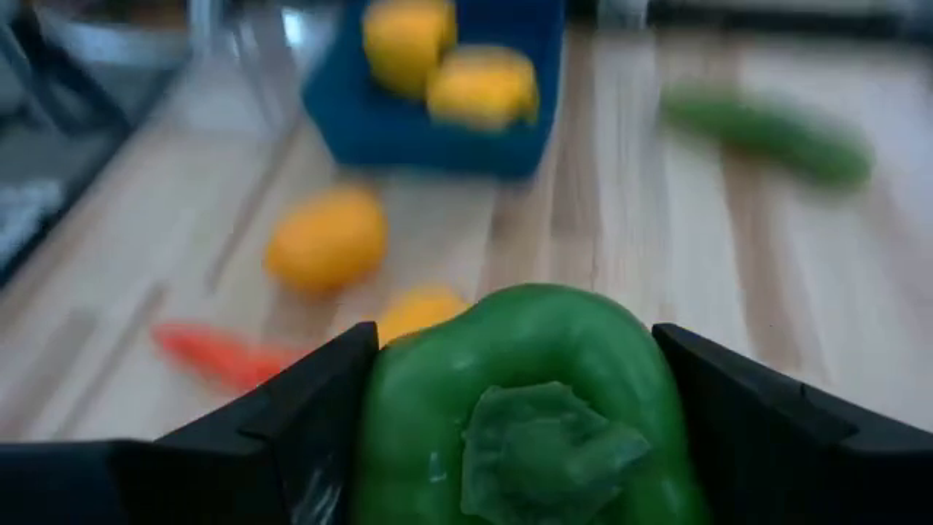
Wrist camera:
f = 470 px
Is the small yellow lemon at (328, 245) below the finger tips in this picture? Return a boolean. False
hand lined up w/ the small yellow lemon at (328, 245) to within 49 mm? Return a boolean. False
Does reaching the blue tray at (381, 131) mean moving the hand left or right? left
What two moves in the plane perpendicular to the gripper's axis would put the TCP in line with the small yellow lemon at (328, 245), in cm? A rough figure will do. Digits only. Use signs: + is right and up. [-10, -3]
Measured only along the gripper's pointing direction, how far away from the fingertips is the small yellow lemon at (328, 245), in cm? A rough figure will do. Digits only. 18
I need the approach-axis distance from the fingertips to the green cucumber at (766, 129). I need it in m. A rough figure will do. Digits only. 0.29
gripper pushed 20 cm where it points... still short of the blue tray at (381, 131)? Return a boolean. True
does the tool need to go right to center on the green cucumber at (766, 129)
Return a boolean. True
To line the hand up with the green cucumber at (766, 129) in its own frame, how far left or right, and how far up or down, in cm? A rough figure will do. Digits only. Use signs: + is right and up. [22, 3]
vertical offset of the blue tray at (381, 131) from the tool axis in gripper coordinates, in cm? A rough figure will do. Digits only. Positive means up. 3
